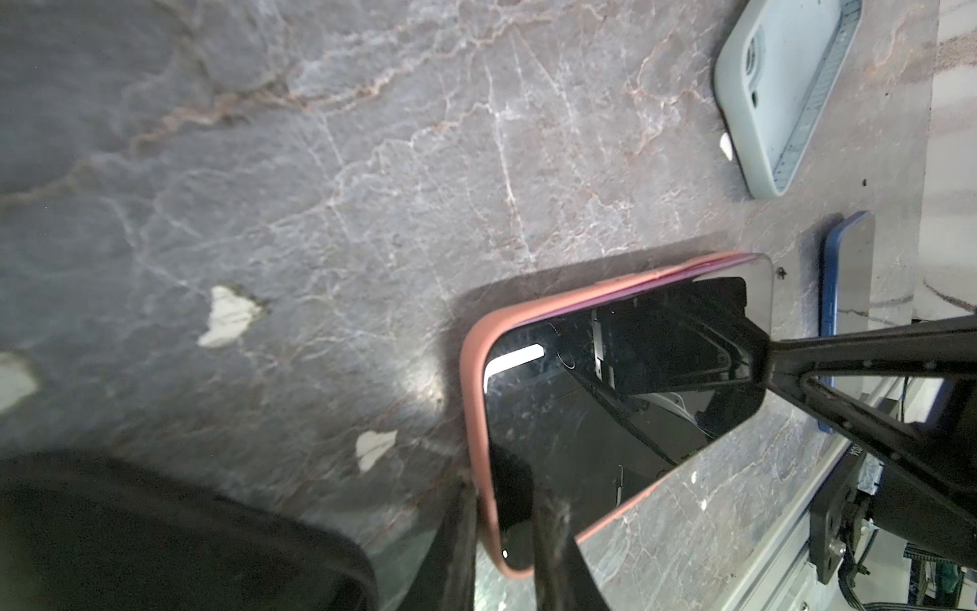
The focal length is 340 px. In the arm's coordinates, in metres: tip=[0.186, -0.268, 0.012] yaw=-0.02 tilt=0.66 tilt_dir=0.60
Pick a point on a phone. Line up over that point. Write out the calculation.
Phone: at (605, 385)
Where the gripper would land: (497, 498)
Error right in the image: about 0.037 m
Error up in the image: about 0.025 m
Image right, in the arm's axes = (cos(yaw), sin(yaw)) = (cos(-0.02), sin(-0.02)) = (1.000, -0.020)
Image up, in the arm's axes = (-sin(yaw), cos(yaw)) = (0.020, 1.000)
Move = error right * image right + error up * image up = 0.037 * (1.000, -0.020) + 0.025 * (0.020, 1.000) = (0.037, 0.024) m
Target = tip + move = (0.186, -0.268) + (0.037, 0.024) = (0.223, -0.244) m
Length of the move = sqrt(0.037^2 + 0.024^2) = 0.044 m
Already lined up (within 0.02 m)? 0.044 >= 0.02, so no
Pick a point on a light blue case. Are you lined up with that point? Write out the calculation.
Light blue case: at (785, 49)
Where the gripper would land: (497, 498)
Error right in the image: about 0.171 m
Error up in the image: about 0.160 m
Image right, in the arm's axes = (cos(yaw), sin(yaw)) = (cos(-0.02), sin(-0.02)) = (1.000, -0.020)
Image up, in the arm's axes = (-sin(yaw), cos(yaw)) = (0.020, 1.000)
Move = error right * image right + error up * image up = 0.171 * (1.000, -0.020) + 0.160 * (0.020, 1.000) = (0.174, 0.157) m
Target = tip + move = (0.186, -0.268) + (0.174, 0.157) = (0.360, -0.111) m
Length of the move = sqrt(0.174^2 + 0.157^2) = 0.234 m
Lined up (within 0.02 m)? 0.234 >= 0.02, so no
